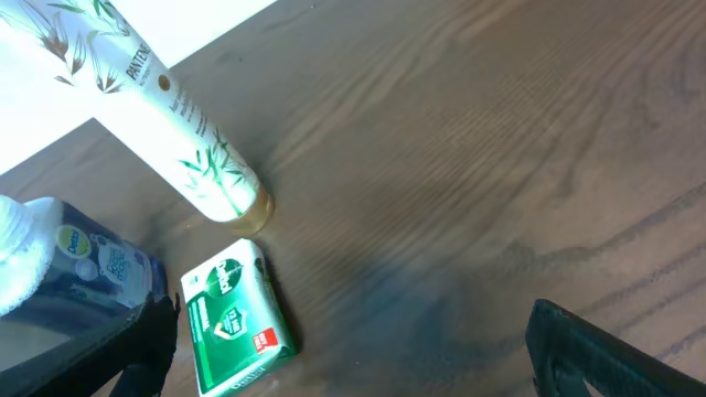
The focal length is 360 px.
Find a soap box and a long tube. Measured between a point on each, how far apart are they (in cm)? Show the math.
Soap box: pixel (234, 320), depth ~ 21.4 cm
Long tube: pixel (166, 105), depth ~ 20.6 cm
Gap in the image plane ~ 13.2 cm
Depth gap = 21.4 - 20.6 = 0.8 cm
Straight-line distance = sqrt(gap in the image plane**2 + depth gap**2) = sqrt(13.2**2 + 0.8**2) = 13.2 cm
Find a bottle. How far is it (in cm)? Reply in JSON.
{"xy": [77, 265], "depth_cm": 20.9}
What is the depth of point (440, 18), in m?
0.38
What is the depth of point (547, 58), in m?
0.30
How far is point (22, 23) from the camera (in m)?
0.16
